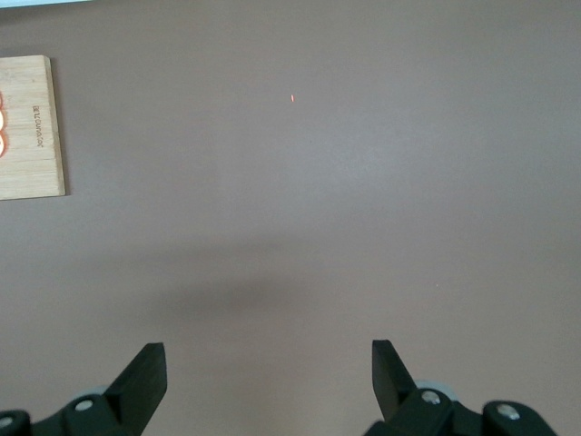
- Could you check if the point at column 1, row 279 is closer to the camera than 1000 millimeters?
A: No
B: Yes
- B: Yes
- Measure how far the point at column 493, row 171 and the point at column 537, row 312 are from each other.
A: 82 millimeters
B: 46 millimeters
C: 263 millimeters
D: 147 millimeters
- C: 263 millimeters
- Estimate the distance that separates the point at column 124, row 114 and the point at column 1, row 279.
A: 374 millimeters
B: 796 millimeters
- A: 374 millimeters
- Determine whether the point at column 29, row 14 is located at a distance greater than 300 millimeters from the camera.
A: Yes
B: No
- A: Yes
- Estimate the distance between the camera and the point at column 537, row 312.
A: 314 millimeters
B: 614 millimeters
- B: 614 millimeters
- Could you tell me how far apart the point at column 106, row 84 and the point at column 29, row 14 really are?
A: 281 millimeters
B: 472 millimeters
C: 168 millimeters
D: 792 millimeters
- C: 168 millimeters
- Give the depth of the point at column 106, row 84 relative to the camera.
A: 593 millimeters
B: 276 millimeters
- A: 593 millimeters
